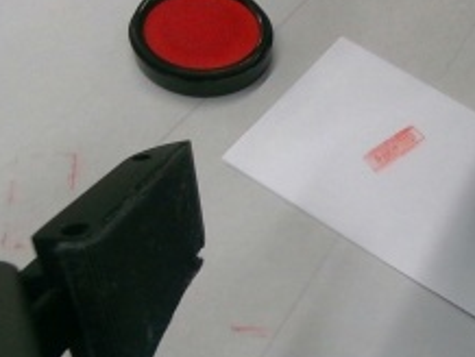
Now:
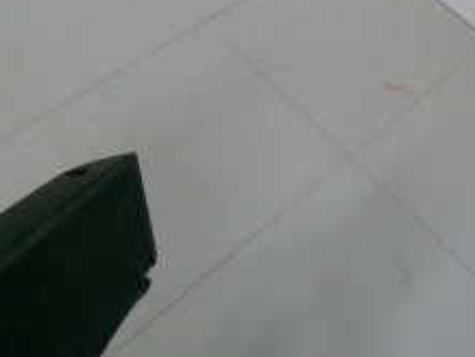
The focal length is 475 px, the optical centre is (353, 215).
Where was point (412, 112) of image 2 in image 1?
[270, 356]
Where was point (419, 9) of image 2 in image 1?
[257, 214]
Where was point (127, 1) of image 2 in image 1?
out of view
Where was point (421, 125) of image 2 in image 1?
out of view
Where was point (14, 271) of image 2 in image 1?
on the gripper
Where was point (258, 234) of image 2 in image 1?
out of view
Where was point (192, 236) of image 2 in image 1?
out of view
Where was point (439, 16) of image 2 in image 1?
[280, 217]
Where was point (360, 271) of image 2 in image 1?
out of view
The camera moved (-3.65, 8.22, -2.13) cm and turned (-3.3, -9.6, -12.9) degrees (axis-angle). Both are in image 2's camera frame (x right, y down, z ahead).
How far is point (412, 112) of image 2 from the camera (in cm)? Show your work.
Match in image 1: (270, 356)
Lens distortion: small
Corrected for the turn = (270, 356) rotated by (3.3, 9.6, 12.9) degrees = (325, 312)
Shift in y = 312 - 112 = 200 px
Pixels from centre = 312 - 215 = 97 px
Depth = (focal length * move down - pixels from centre * move ahead) / shift = (475 * 8.22 - 97 * (-2.13)) / 200 = (3904.5 - (-206.61)) / 200 = 4111.11 / 200 = 20.6 cm
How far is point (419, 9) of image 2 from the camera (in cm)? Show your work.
Match in image 1: (257, 214)
Lens distortion: small
Corrected for the turn = (257, 214) rotated by (3.3, 9.6, 12.9) degrees = (343, 175)
Shift in y = 175 - 9 = 166 px
Pixels from centre = 175 - 215 = -40 px
Depth = (focal length * move down - pixels from centre * move ahead) / shift = (475 * 8.22 - (-40) * (-2.13)) / 166 = (3904.5 - 85.2) / 166 = 3819.3 / 166 = 23.0 cm
